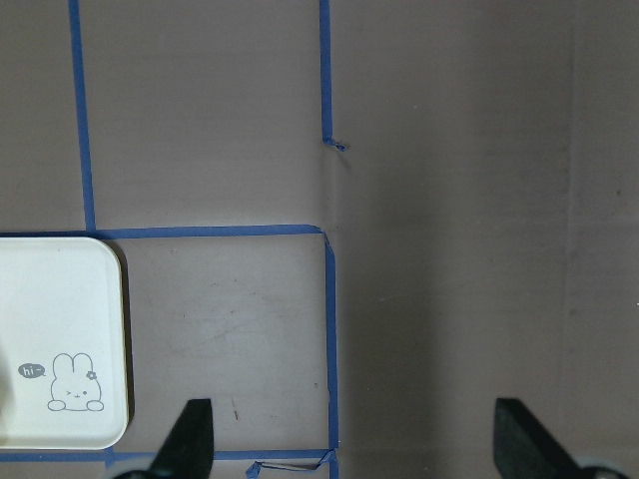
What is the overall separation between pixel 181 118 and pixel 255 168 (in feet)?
0.284

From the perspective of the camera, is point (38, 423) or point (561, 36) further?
point (38, 423)

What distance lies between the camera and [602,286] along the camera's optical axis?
46.9cm

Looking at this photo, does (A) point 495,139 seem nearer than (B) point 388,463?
Yes

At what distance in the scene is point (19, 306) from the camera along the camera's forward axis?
1.565 ft

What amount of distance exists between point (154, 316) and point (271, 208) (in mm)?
165

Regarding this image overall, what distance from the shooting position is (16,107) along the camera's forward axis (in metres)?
0.454

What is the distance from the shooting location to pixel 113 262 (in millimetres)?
468

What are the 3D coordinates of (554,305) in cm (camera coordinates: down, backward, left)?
(6.6, -47.2, -23.7)

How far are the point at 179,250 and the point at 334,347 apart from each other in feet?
0.615

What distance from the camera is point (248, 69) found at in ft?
1.469

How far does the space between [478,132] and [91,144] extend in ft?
1.252

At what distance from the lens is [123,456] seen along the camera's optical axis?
49.5 cm

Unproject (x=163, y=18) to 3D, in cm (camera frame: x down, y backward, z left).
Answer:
(-21.4, -44.3, 15.2)

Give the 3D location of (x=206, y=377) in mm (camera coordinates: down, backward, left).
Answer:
(143, -484, 121)

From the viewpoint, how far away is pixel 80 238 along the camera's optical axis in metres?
0.464

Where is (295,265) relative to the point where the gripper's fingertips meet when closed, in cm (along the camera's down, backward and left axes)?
(-3.3, -30.9, 4.0)

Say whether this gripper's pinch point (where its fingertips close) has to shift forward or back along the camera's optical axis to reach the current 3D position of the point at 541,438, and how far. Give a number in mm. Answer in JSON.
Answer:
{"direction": "back", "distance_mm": 40}

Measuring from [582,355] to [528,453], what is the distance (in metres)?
0.419

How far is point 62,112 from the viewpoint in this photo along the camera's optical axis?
17.89 inches

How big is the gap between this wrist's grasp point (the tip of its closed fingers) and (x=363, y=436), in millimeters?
363

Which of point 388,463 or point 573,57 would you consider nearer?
point 573,57

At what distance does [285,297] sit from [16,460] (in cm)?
34.4

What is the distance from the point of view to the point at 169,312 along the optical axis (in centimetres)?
47.6

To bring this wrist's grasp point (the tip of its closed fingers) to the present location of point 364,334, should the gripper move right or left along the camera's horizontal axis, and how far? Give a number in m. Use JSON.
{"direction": "right", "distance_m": 0.032}
